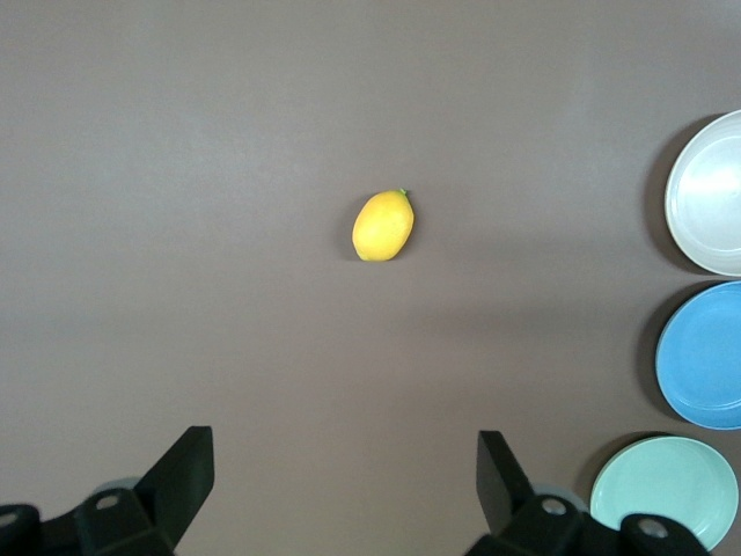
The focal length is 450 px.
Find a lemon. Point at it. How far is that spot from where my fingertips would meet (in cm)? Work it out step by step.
Where the fingertips would meet: pixel (345, 452), depth ≈ 16.4 cm
Lemon: pixel (382, 228), depth ≈ 50.3 cm
Forward = object depth - fingertip depth = 50.3 - 16.4 = 33.9 cm
Right of the fingertips ≈ 2.0 cm
Down from the fingertips ≈ -12.3 cm
Distance = sqrt(forward^2 + right^2 + down^2) = sqrt(33.9^2 + 2.0^2 + (-12.3)^2) = 36.1 cm
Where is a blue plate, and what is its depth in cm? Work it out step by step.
Position in the image: (698, 353)
Opposite edges: (698, 294), (698, 424)
Size in pixels = 424 - 294 = 130 px
True size ≈ 17.1 cm
Distance = focal length * true size / size in pixels = 450 * 17.1 / 130 = 59.2 cm
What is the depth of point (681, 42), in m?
0.526
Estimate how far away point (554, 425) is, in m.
0.601
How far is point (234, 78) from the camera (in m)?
0.527
